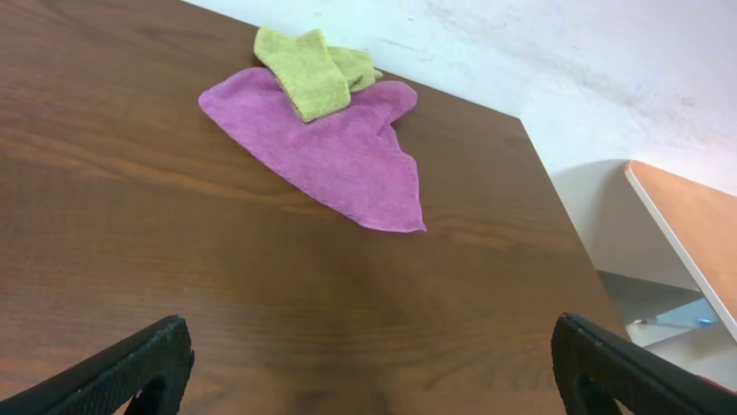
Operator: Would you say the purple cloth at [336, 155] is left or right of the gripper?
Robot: left
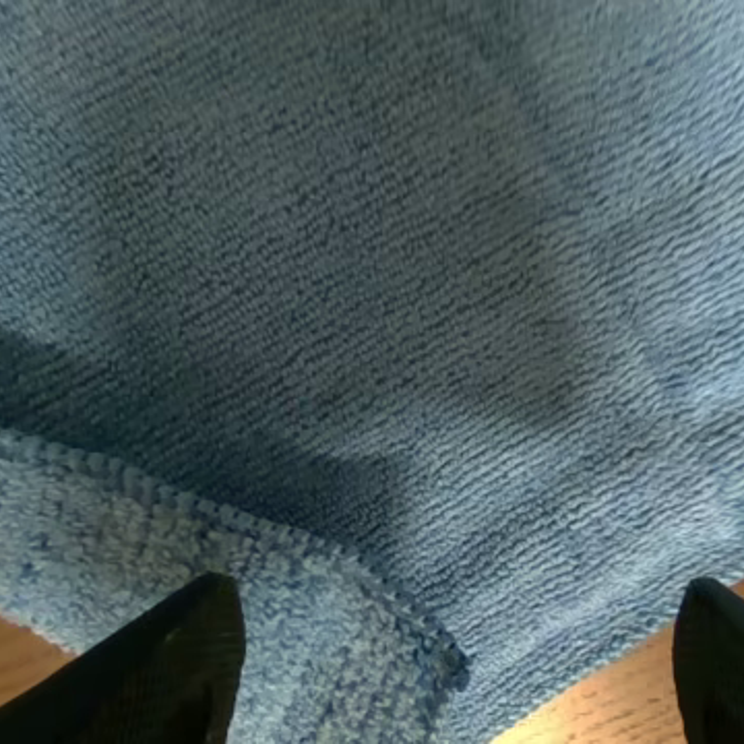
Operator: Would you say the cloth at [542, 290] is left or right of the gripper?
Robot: right
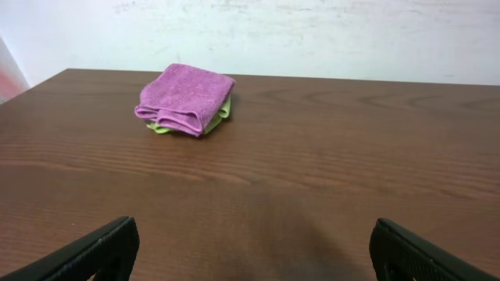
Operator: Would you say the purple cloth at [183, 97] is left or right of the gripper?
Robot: left
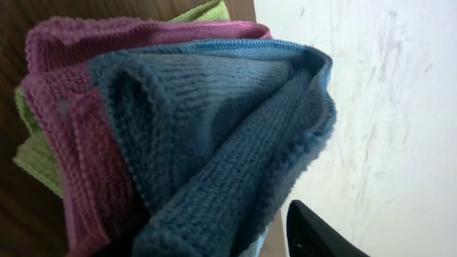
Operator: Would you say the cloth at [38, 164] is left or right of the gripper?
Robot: left
